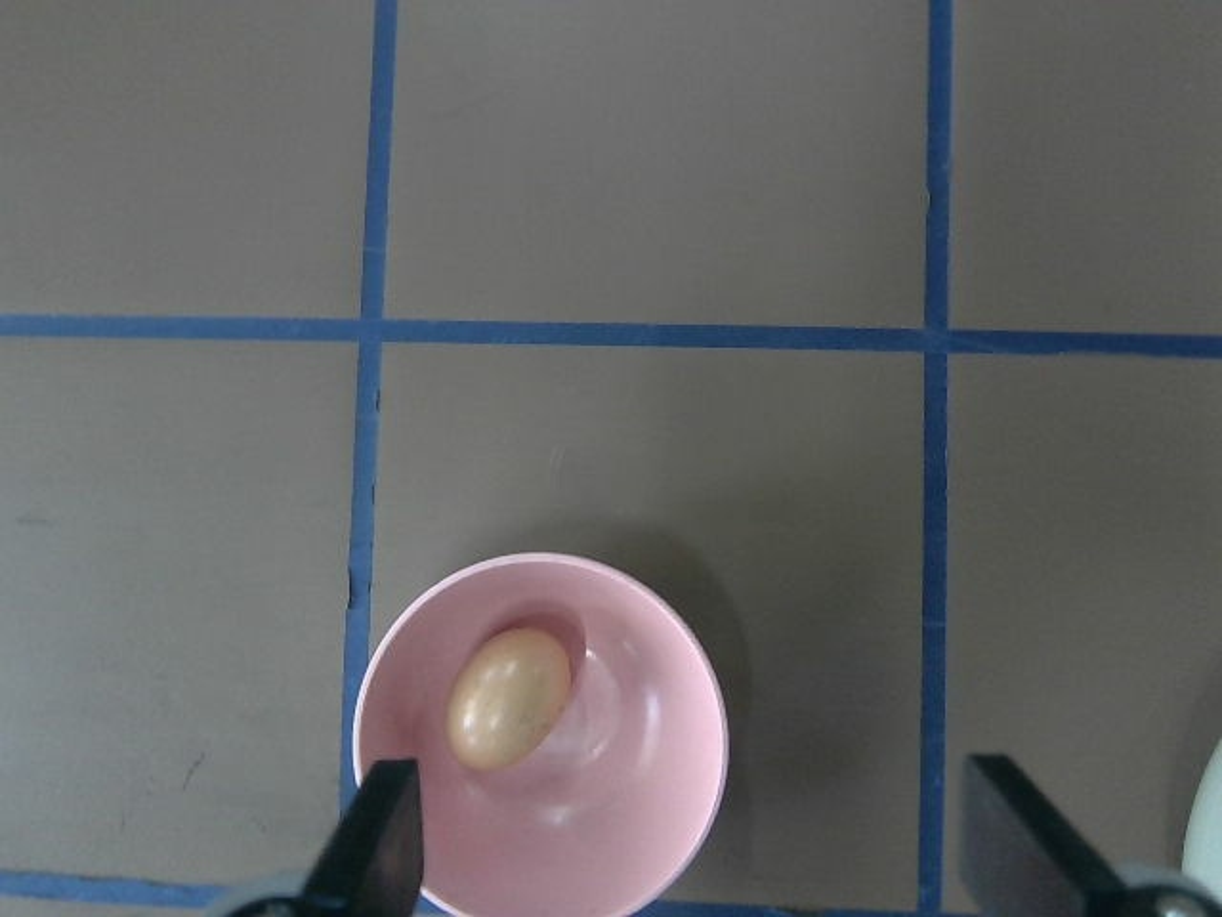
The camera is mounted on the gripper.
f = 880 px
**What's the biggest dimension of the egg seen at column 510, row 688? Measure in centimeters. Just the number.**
6

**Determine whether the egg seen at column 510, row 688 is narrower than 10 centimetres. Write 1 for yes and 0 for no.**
1

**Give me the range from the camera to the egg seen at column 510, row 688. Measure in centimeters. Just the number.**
34

